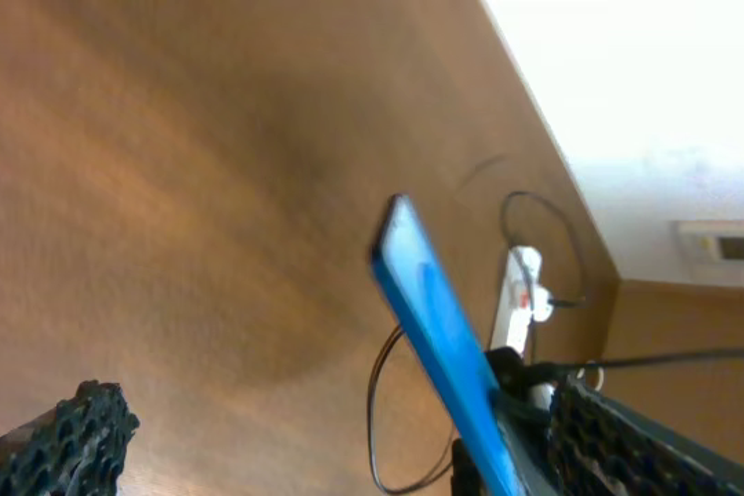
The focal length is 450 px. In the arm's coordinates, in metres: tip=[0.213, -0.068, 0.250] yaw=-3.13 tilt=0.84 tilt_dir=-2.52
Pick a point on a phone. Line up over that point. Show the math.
Phone: at (455, 367)
Where the gripper would land: (69, 294)
Error right in the picture: about 0.114 m
Error up in the picture: about -0.022 m
Picture right, in the arm's axes = (cos(yaw), sin(yaw)) = (cos(-3.13), sin(-3.13)) = (-1.000, -0.012)
Picture up, in the arm's axes = (-sin(yaw), cos(yaw)) = (0.012, -1.000)
Move = error right * picture right + error up * picture up = 0.114 * (-1.000, -0.012) + (-0.022) * (0.012, -1.000) = (-0.114, 0.021) m
Target = tip + move = (0.213, -0.068) + (-0.114, 0.021) = (0.099, -0.047) m
Distance to move = sqrt((-0.114)^2 + 0.021^2) = 0.116 m
Lined up already (within 0.02 m)? 0.116 >= 0.02, so no
